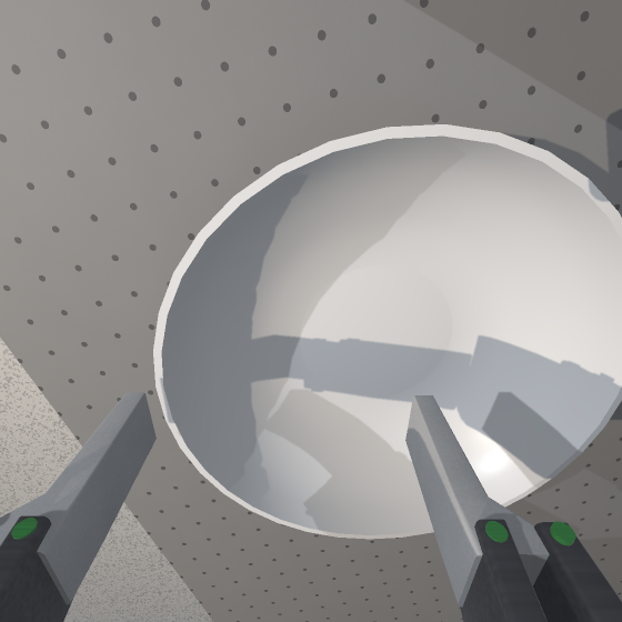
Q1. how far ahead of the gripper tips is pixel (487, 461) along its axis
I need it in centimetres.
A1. Roughly 3 centimetres.

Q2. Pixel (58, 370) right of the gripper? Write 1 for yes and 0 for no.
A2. 0

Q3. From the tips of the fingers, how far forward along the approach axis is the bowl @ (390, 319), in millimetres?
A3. I'd say 55 millimetres.

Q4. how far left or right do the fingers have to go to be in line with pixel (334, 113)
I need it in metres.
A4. Just about 0.02 metres right.

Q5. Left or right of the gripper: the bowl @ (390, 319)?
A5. Right, I think.

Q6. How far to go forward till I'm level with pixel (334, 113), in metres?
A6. Roughly 0.06 metres ahead of the tips.

